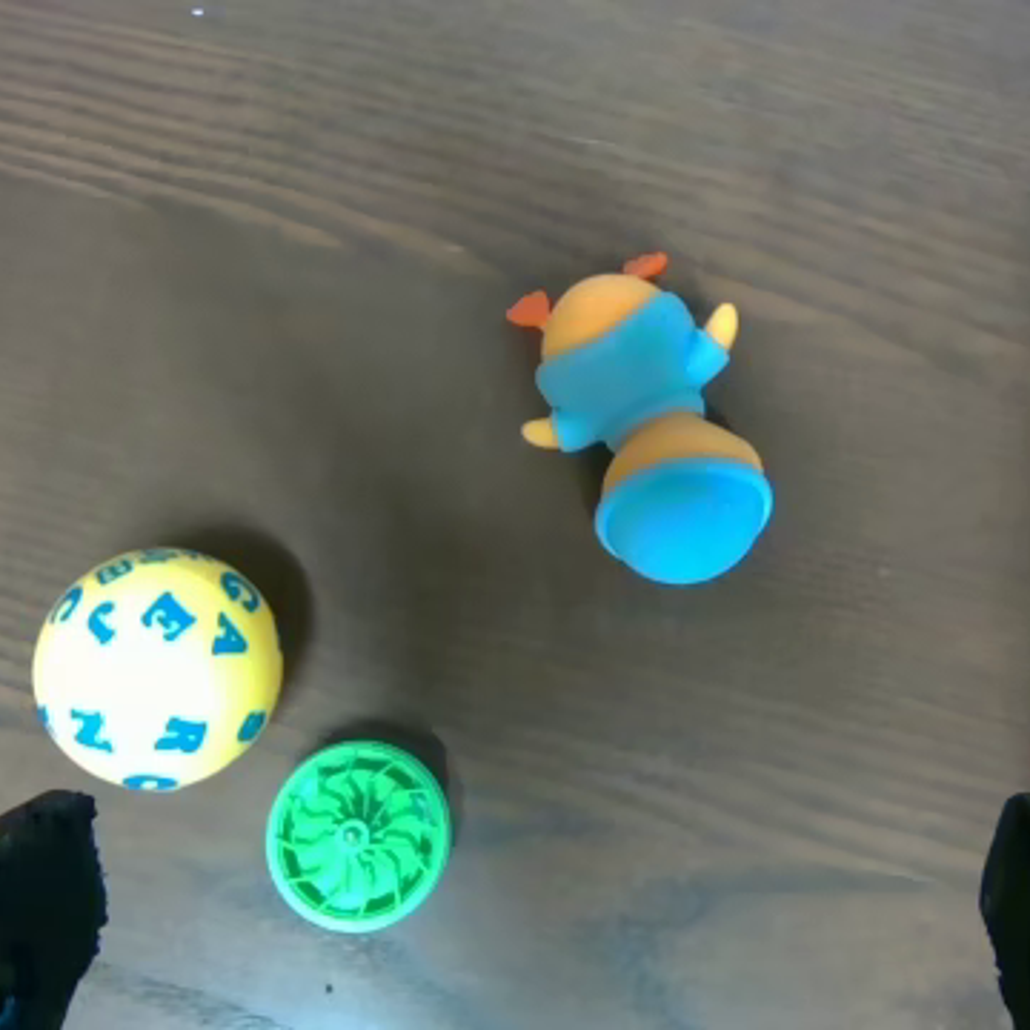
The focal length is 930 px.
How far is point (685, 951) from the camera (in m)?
0.281
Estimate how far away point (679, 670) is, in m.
0.306
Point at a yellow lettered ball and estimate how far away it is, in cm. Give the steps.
Position in the image: (158, 653)
Endpoints: (93, 570), (223, 765)
Span in the image = √((223 - 93)² + (765 - 570)²) = 234 px
Physical span ≈ 6.2 cm
Distance = focal length × physical span / span in the image = 930 × 6.2 / 234 = 24.6 cm
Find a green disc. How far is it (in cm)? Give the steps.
Position in the image: (361, 834)
Endpoints: (359, 742), (359, 931)
Span in the image = 931 - 742 = 189 px
Physical span ≈ 5.1 cm
Distance = focal length × physical span / span in the image = 930 × 5.1 / 189 = 25.1 cm
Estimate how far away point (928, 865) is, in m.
0.294
